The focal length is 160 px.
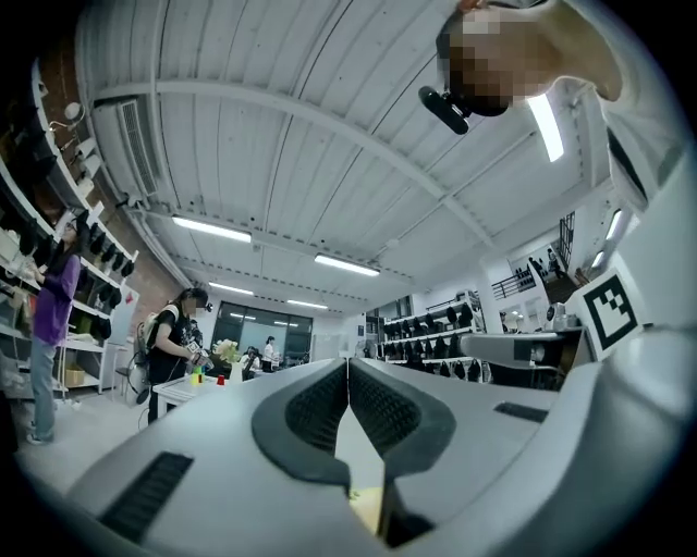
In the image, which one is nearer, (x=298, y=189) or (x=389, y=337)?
(x=298, y=189)

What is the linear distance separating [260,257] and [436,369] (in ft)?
13.136

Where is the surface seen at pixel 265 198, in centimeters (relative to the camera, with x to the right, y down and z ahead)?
(-111.4, -109.7, 198.2)

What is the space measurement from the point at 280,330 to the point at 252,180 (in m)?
4.596

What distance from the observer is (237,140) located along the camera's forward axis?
1247mm

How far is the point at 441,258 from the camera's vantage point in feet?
10.547

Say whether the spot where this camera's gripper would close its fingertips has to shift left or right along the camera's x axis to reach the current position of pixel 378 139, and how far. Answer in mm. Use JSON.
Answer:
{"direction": "right", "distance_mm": 291}

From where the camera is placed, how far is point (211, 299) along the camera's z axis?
447.8 cm

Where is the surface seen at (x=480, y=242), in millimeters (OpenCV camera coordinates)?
(2603, -718, 2656)

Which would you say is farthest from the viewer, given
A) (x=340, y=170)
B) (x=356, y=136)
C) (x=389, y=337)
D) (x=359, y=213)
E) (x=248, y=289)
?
(x=248, y=289)

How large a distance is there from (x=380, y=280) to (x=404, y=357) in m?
1.929

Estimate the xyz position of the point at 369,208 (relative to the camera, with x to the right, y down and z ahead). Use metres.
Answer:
(0.313, -0.977, 2.162)

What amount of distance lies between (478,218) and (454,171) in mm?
1052

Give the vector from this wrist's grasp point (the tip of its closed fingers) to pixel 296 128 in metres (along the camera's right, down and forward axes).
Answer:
(-0.494, -1.509, 1.120)

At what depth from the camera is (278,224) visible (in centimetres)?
243.3

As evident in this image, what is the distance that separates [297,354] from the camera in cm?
497.7

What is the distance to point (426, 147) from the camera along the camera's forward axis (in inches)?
53.07

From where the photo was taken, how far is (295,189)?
189.1cm

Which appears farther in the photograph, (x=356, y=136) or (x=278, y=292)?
(x=278, y=292)

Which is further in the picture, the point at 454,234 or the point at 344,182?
the point at 454,234

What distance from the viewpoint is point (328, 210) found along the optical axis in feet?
7.251

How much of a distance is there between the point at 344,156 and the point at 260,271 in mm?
3346

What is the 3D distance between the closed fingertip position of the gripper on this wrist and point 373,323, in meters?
6.256

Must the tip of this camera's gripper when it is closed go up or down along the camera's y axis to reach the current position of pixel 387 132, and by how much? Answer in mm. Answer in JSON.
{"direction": "up", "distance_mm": 1479}

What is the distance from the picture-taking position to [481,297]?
97.67 inches

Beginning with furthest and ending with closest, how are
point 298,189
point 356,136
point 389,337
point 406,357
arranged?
point 389,337, point 406,357, point 298,189, point 356,136

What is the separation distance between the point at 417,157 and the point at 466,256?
2.397m
